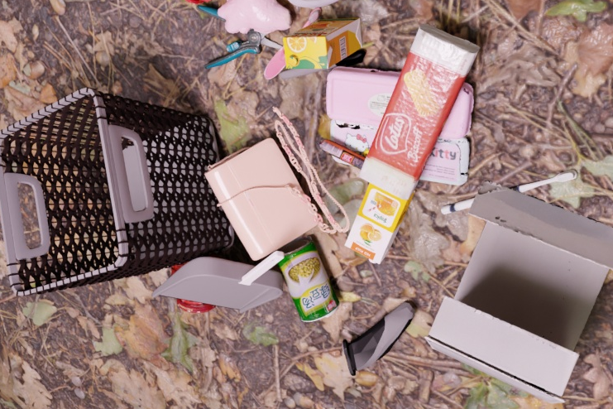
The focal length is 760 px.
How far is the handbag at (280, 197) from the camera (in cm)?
108.2
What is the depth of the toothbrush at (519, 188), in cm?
100.3
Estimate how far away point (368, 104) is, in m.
1.008
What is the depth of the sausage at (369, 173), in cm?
106.1
